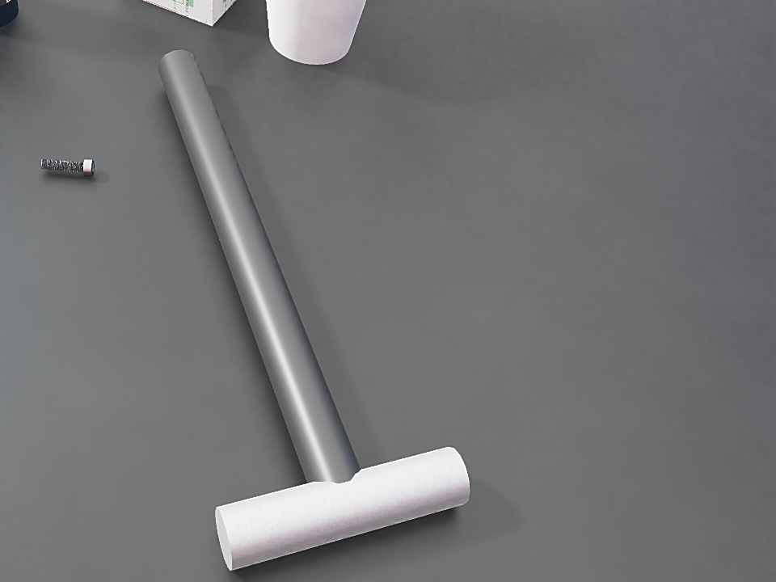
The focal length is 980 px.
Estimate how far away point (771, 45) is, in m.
0.76
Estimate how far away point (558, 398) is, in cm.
50.8
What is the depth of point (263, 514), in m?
0.41
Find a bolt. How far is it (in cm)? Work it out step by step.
Location: (69, 166)
Endpoints: (41, 167), (94, 167)
Size in the image = 94 - 41 = 53 px
Real size ~ 2.9 cm
Distance from the camera = focal length * real size / size in the image = 980 * 2.9 / 53 = 53.6 cm
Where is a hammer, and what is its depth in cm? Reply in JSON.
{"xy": [293, 374], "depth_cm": 46.1}
